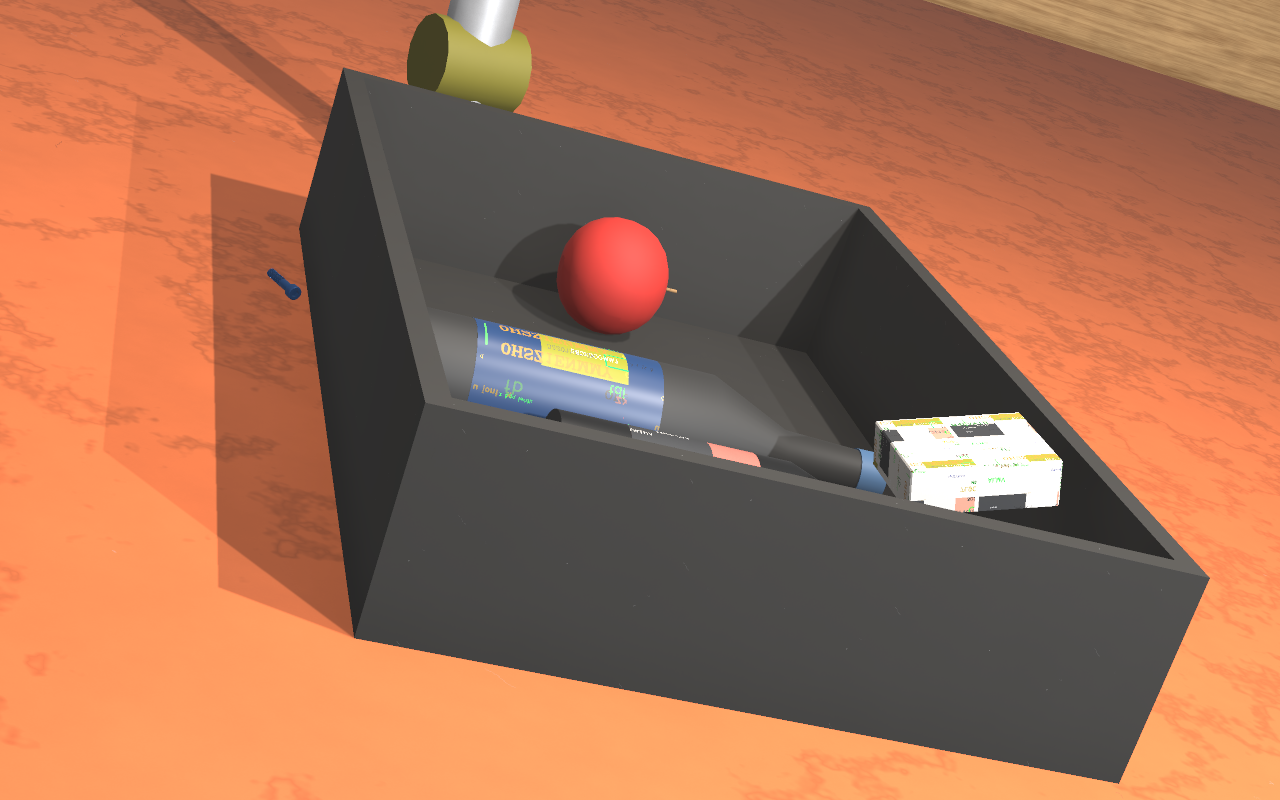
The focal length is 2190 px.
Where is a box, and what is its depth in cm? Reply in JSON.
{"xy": [968, 462], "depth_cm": 115.3}
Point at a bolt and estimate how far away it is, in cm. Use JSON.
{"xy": [285, 285], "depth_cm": 140.2}
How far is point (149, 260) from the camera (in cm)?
138.4
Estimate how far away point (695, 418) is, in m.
1.232
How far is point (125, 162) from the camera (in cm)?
155.9
